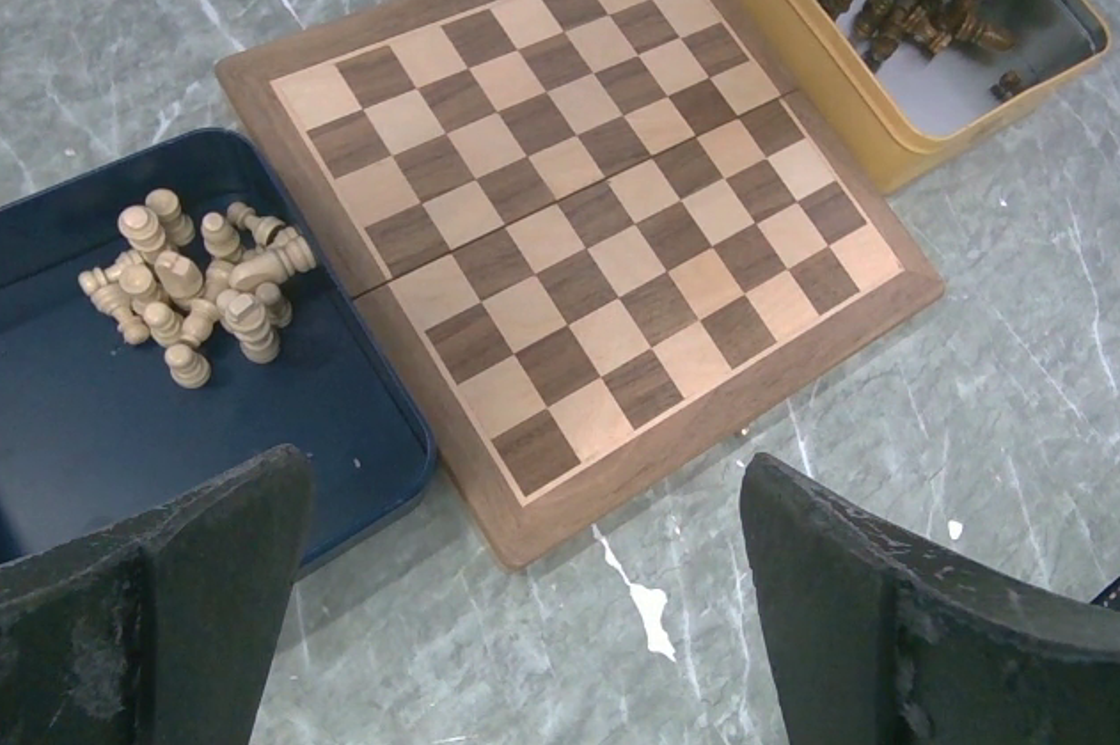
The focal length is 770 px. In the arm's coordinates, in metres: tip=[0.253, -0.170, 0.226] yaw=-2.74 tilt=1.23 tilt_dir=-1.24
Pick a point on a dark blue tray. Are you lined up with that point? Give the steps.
Dark blue tray: pixel (15, 428)
Going straight down, the gripper lands at: (443, 563)
Gap right in the image ≈ -0.190 m
Gap up in the image ≈ 0.050 m
Image right, in the arm's axes = (cos(yaw), sin(yaw)) = (cos(-2.74), sin(-2.74)) = (-0.920, -0.391)
Image up, in the arm's axes = (-sin(yaw), cos(yaw)) = (0.391, -0.920)
Move = gap right * image right + gap up * image up = -0.190 * (-0.920, -0.391) + 0.050 * (0.391, -0.920) = (0.194, 0.028) m
Goal = tip + move = (0.253, -0.170) + (0.194, 0.028) = (0.447, -0.142) m
Distance to move = sqrt(0.194^2 + 0.028^2) = 0.196 m
Lined up (within 0.02 m)? 0.196 >= 0.02, so no
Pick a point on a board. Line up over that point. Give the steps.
Board: pixel (615, 250)
Going straight down, the gripper lands at: (443, 563)
Gap right in the image ≈ 0.075 m
Gap up in the image ≈ 0.154 m
Image right, in the arm's axes = (cos(yaw), sin(yaw)) = (cos(-2.74), sin(-2.74)) = (-0.920, -0.391)
Image up, in the arm's axes = (-sin(yaw), cos(yaw)) = (0.391, -0.920)
Move = gap right * image right + gap up * image up = 0.075 * (-0.920, -0.391) + 0.154 * (0.391, -0.920) = (-0.009, -0.171) m
Goal = tip + move = (0.253, -0.170) + (-0.009, -0.171) = (0.244, -0.341) m
Distance to move = sqrt((-0.009)^2 + (-0.171)^2) = 0.171 m
Lined up before the move (within 0.02 m)? 0.171 >= 0.02, so no
